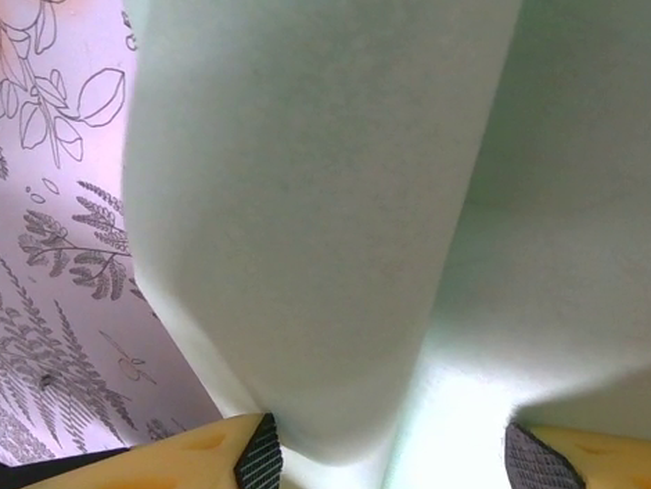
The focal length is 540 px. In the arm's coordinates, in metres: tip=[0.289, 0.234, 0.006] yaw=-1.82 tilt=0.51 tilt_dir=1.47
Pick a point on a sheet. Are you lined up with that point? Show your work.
Sheet: pixel (373, 105)
Spot straight below the gripper: (427, 410)
Offset right in the image ~ -0.005 m
Offset up in the image ~ 0.057 m
Image right, in the arm's axes = (cos(yaw), sin(yaw)) = (cos(-1.82), sin(-1.82)) = (-0.247, -0.969)
Image up, in the arm's axes = (-sin(yaw), cos(yaw)) = (0.969, -0.247)
Move = offset right * image right + offset up * image up = -0.005 * (-0.247, -0.969) + 0.057 * (0.969, -0.247) = (0.056, -0.009) m
Target = tip + move = (0.289, 0.234) + (0.056, -0.009) = (0.345, 0.225) m
Distance to move = sqrt(0.056**2 + (-0.009)**2) = 0.057 m
Lined up (within 0.02 m)? 0.057 >= 0.02, so no
